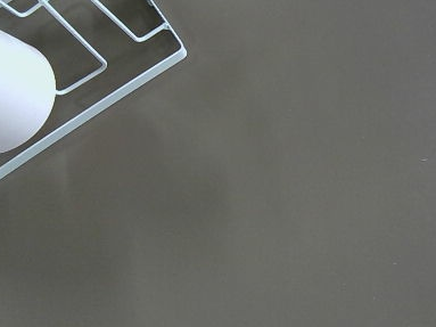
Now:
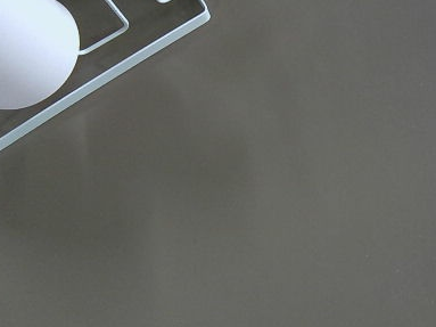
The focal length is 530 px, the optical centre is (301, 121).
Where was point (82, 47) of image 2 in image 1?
[61, 87]
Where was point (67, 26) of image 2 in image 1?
[42, 70]
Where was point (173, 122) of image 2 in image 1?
[152, 158]
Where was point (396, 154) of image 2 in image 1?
[370, 183]
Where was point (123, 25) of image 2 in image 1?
[101, 65]
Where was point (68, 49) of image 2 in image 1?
[45, 92]
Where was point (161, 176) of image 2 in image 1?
[140, 211]
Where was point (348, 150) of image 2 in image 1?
[323, 181]
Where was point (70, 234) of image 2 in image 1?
[52, 271]
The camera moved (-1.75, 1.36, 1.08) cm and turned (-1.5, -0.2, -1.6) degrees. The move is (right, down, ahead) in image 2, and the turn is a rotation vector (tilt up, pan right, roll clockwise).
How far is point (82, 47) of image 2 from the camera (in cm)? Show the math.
Match in image 1: (61, 87)
Lens distortion: small
Without the rotation = (61, 87) rotated by (1.5, 0.2, 1.6) degrees = (64, 66)
Parallax in y = 66 - 47 = 19 px
Pixels from centre = 66 - 121 = -55 px
Depth = (focal length * move down - pixels from centre * move ahead) / parallax = (530 * 1.36 - (-55) * 1.08) / 19 = (720.8 - (-59.4)) / 19 = 780.2 / 19 = 41.1 cm
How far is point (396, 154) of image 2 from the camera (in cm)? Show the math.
Match in image 1: (370, 183)
Lens distortion: small
Without the rotation = (370, 183) rotated by (1.5, 0.2, 1.6) degrees = (370, 171)
Parallax in x = 370 - 396 = -26 px
Pixels from centre = 370 - 301 = 69 px
Depth = (focal length * move right - pixels from centre * move ahead) / parallax = (530 * (-1.75) - 69 * 1.08) / (-26) = (-927.5 - 74.52) / (-26) = -1002.02 / (-26) = 38.5 cm
